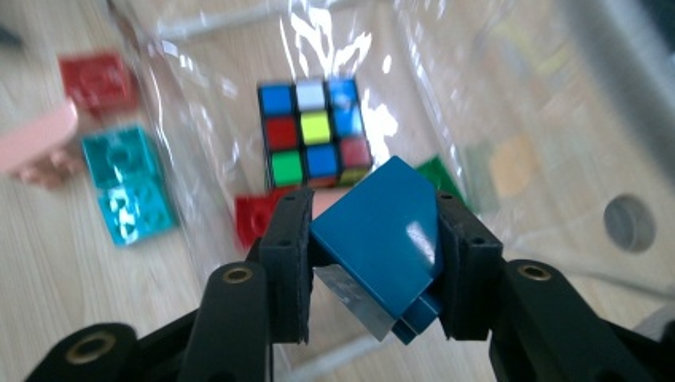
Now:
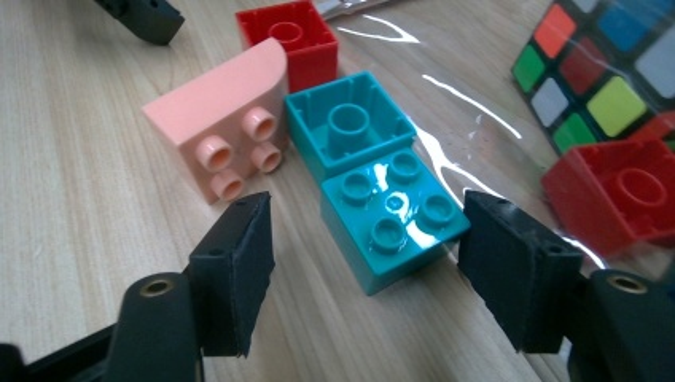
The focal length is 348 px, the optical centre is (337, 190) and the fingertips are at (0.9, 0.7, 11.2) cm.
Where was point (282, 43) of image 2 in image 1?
[85, 95]
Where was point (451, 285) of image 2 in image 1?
[169, 247]
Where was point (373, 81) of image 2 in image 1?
[139, 136]
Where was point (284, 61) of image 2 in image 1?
[72, 121]
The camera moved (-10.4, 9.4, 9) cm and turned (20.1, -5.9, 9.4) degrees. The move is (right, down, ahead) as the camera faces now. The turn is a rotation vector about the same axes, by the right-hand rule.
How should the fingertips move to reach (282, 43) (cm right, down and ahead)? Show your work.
Match in image 1: (85, 95)
Lens distortion: small
Corrected for the turn = (85, 95) rotated by (-20.1, 5.9, -9.4) degrees = (137, 257)
Shift in y = 257 - 43 = 214 px
Pixels from centre = 257 - 190 = 67 px
Depth = (focal length × move down - pixels from centre × move ahead) / shift = (348 × 9.4 - 67 × 9) / 214 = (3271.2 - 603) / 214 = 2668.2 / 214 = 12.5 cm
Right of the camera = (x - centre x) × depth / focal length = (282 - 337) × 12.5 / 348 = -2.0 cm
Down from the camera = (y - centre y) × depth / focal length = (43 - 190) × 12.5 / 348 = -5.3 cm
From the fingertips = (right, down, depth) - fingertips = (-2.0, -5.3, 12.5) - (0.9, 0.7, 11.2) = (-2.9, -6.0, 1.3) cm
Between the fingers? no
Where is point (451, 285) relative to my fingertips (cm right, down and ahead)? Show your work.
Match in image 1: (169, 247)
Lens distortion: small
Corrected for the turn = (169, 247) rotated by (-20.1, 5.9, -9.4) degrees = (214, 408)
Shift in x = 214 - 451 = -237 px
Pixels from centre = 214 - 337 = -123 px
Depth = (focal length × move right - pixels from centre × move ahead) / shift = (348 × (-10.4) - (-123) × 9) / (-237) = (-3619.2 - (-1107)) / (-237) = -2512.2 / (-237) = 10.6 cm
Right of the camera = (x - centre x) × depth / focal length = (451 - 337) × 10.6 / 348 = 3.5 cm
Down from the camera = (y - centre y) × depth / focal length = (285 - 190) × 10.6 / 348 = 2.9 cm
From the fingertips = (right, down, depth) - fingertips = (3.5, 2.9, 10.6) - (0.9, 0.7, 11.2) = (2.6, 2.2, -0.6) cm
Between the fingers? no
